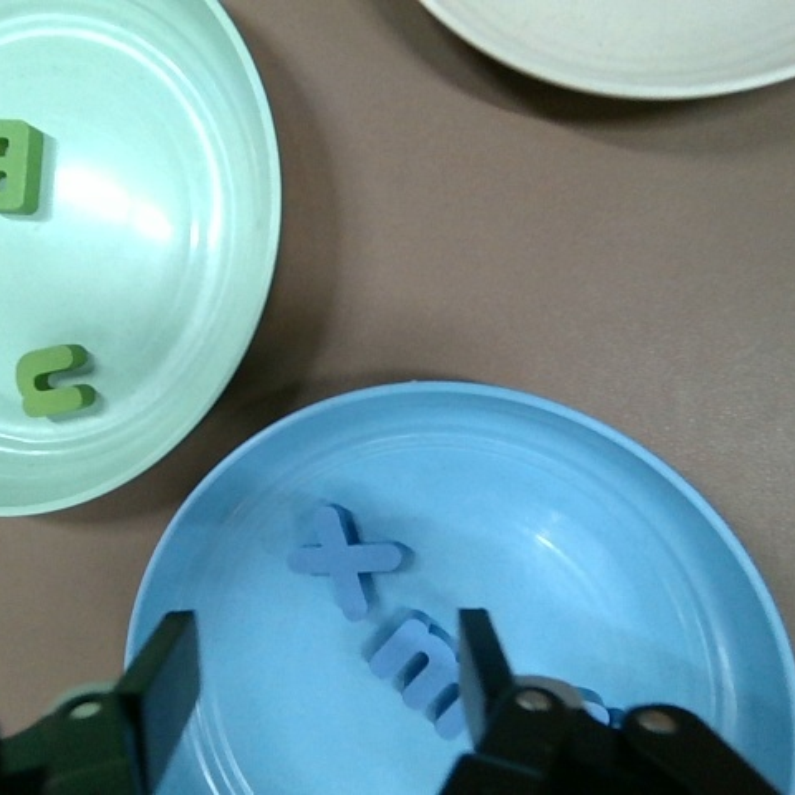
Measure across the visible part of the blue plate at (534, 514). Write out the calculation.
Actual size ~ 18.3 cm
Edge pixels: (141, 590), (764, 587)
Size in the image = sqrt((764 - 141)**2 + (590 - 587)**2) = 623 px
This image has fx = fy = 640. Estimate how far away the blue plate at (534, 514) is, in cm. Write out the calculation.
Depth = focal length * actual size / size in the image = 640 * 18.3 / 623 = 18.8 cm
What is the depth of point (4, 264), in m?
0.23
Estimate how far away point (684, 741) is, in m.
0.10
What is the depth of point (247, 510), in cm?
20.9
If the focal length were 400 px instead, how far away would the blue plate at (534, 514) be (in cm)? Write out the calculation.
Depth = focal length * actual size / size in the image = 400 * 18.3 / 623 = 11.7 cm
